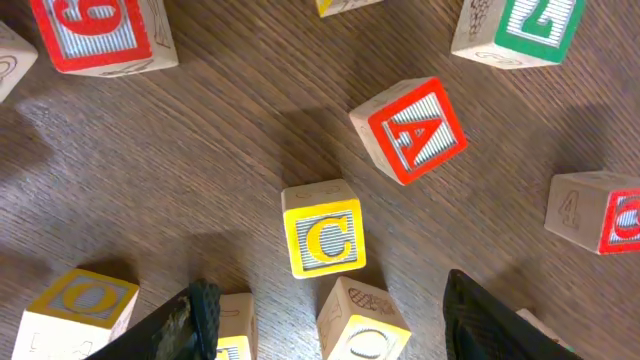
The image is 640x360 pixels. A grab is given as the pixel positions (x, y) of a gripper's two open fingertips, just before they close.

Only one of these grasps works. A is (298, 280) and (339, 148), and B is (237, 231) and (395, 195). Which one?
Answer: A

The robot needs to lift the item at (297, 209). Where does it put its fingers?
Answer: [[260, 227], [374, 207]]

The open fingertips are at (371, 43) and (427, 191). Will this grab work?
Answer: Yes

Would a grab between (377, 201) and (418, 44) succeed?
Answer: Yes

